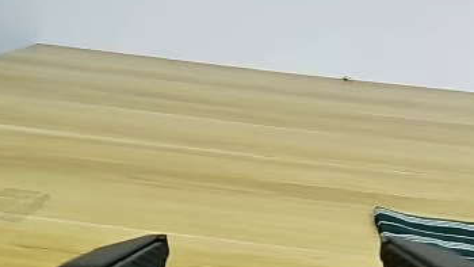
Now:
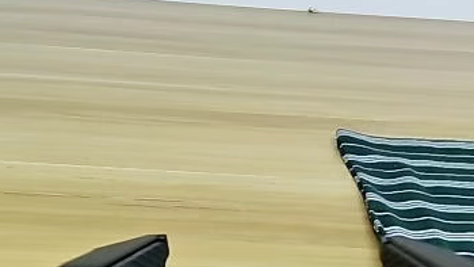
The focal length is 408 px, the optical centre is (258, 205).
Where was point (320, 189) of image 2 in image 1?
[360, 266]
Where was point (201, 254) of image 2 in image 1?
out of view
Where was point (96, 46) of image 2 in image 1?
[153, 109]
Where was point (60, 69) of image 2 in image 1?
[122, 131]
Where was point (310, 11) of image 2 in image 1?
[345, 79]
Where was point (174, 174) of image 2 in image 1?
[226, 242]
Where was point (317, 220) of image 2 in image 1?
out of view
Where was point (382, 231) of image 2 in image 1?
out of view
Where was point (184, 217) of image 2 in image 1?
out of view
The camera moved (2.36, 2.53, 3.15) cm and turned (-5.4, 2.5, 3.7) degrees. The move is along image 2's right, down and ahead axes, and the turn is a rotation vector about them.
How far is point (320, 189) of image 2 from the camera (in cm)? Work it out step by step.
Match in image 1: (360, 266)
Lens distortion: small
With the camera's turn undone = (360, 266) rotated by (5.4, -2.5, -3.7) degrees = (343, 221)
Parallax in y = 221 - 189 = 32 px
Pixels from centre = 221 - 205 = 16 px
Depth = (focal length × move down - pixels from centre × move ahead) / parallax = (408 × 2.53 - 16 × 3.15) / 32 = (1032.24 - 50.4) / 32 = 981.84 / 32 = 30.7 cm
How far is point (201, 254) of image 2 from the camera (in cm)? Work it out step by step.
Match in image 1: out of view, so can't triangulate
Estimated depth ≈ 24.7 cm
